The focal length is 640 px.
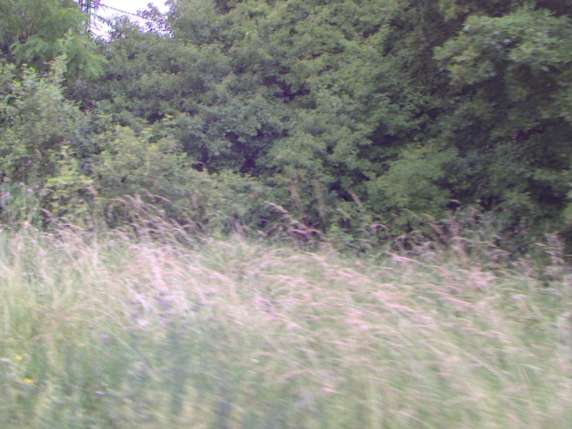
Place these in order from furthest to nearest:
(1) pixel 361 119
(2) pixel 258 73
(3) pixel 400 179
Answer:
(2) pixel 258 73
(1) pixel 361 119
(3) pixel 400 179

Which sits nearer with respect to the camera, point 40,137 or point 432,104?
point 40,137

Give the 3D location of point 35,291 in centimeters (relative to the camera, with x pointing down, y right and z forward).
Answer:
(61, -208, 511)

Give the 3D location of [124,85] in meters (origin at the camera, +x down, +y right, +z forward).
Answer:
(-2.30, -2.99, 11.58)

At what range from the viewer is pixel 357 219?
10.1 m

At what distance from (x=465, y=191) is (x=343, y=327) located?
6.02m

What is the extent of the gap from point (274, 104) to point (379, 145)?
195 centimetres

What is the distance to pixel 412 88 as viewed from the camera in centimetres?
1108

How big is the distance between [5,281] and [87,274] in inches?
31.8

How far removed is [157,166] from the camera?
7.68 metres

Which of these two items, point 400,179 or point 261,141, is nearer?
point 400,179

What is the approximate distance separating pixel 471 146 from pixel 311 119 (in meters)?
2.52

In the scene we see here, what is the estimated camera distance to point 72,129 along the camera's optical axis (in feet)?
28.7

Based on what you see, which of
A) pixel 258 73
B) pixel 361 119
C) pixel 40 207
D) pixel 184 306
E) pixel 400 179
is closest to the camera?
pixel 184 306

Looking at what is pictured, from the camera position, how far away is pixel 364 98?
34.9 feet

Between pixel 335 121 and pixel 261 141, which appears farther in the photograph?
pixel 261 141

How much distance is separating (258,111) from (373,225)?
2676mm

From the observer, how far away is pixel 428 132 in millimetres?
10999

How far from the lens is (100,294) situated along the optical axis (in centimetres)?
466

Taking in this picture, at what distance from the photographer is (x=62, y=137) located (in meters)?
8.35

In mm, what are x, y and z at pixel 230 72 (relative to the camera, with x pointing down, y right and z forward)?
(-2547, -1045, 11852)

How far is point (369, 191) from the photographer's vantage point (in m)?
10.2

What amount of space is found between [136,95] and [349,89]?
3.86 m
